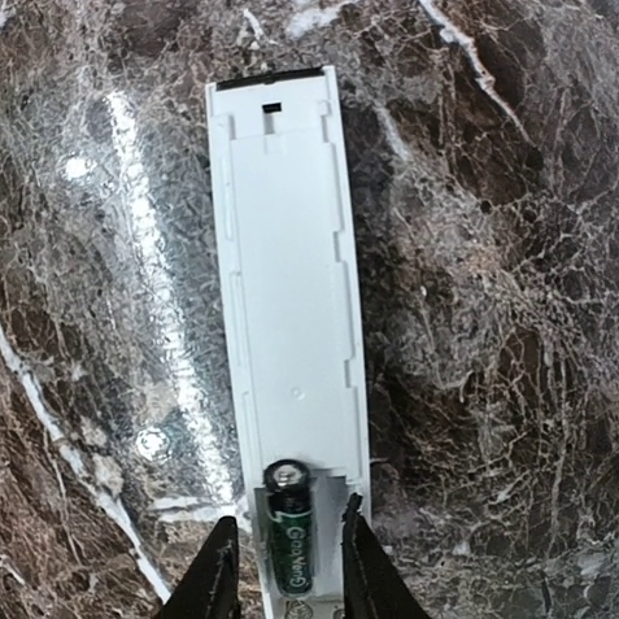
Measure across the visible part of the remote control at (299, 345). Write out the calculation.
Real size: about 2.8 cm
Edges: (229, 352), (362, 339)
Apparent size = sqrt((362 - 229)^2 + (352 - 339)^2) = 134 px
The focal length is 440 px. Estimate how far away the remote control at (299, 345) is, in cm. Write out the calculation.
Distance from the camera = focal length * real size / apparent size = 440 * 2.8 / 134 = 9.2 cm
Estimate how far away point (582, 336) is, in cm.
10.5
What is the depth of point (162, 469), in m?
0.124
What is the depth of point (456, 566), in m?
0.115
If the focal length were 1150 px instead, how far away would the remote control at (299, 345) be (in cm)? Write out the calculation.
Distance from the camera = focal length * real size / apparent size = 1150 * 2.8 / 134 = 24.0 cm
